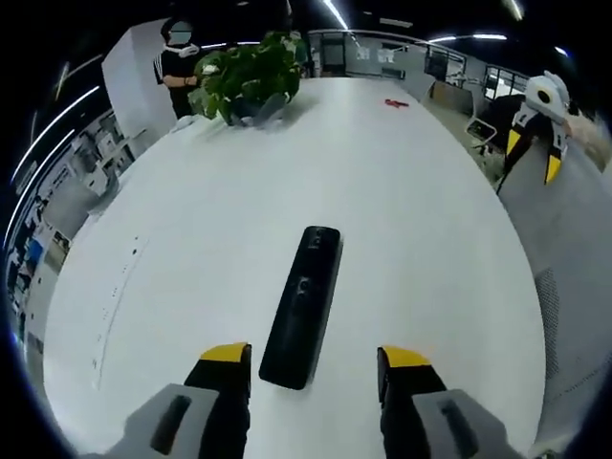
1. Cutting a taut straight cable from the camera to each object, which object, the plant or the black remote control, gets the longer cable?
the plant
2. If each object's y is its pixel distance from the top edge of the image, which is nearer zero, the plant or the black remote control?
the plant
